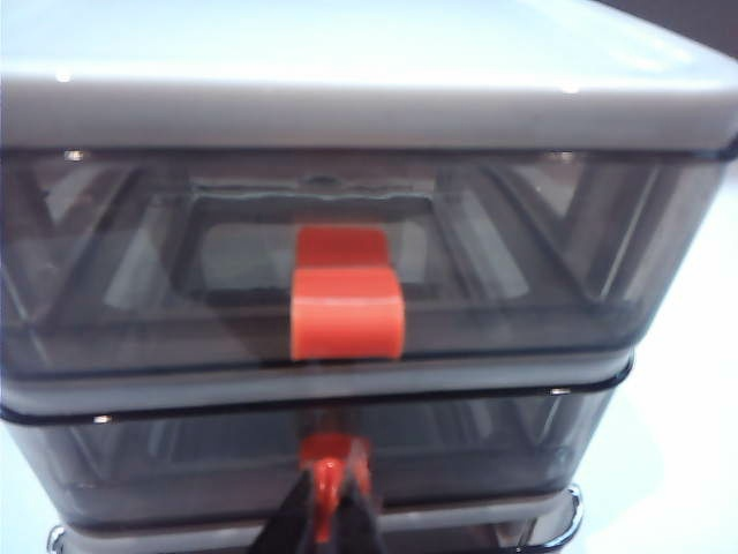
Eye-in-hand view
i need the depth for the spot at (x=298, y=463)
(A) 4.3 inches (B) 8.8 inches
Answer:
A
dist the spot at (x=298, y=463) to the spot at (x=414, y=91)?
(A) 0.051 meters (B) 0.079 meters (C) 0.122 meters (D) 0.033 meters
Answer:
B
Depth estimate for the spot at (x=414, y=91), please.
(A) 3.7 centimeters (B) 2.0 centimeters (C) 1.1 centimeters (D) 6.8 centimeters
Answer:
D
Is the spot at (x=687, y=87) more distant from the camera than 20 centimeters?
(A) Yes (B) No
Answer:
B
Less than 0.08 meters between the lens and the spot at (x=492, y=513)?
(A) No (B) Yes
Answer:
A
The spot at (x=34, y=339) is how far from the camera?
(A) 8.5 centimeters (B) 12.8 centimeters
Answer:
A
